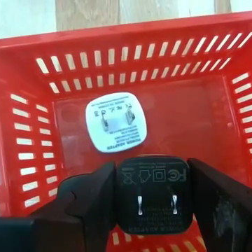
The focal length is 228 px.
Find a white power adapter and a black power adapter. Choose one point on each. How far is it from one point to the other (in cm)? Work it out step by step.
White power adapter: at (115, 126), depth ~ 11.6 cm
Black power adapter: at (153, 183), depth ~ 9.2 cm
Offset in the image plane ~ 2.9 cm
Depth offset = 11.6 - 9.2 = 2.4 cm
Straight-line distance = sqrt(offset in the image plane**2 + depth offset**2) = sqrt(2.9**2 + 2.4**2) = 3.8 cm
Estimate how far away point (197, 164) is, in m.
0.100
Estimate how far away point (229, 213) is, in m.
0.068
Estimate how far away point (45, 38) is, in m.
0.098
